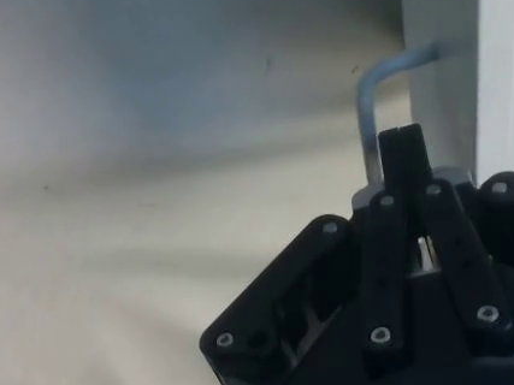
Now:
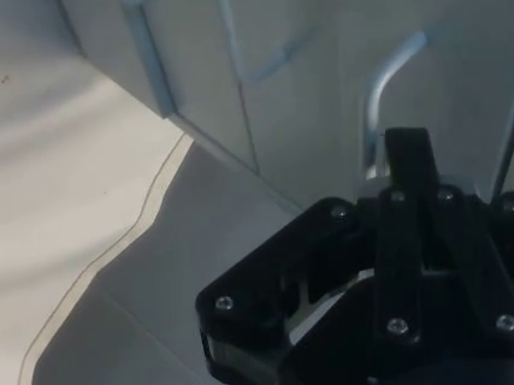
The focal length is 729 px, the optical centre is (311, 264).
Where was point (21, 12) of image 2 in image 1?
[383, 7]
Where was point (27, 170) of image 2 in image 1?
[347, 159]
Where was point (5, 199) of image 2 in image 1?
[324, 183]
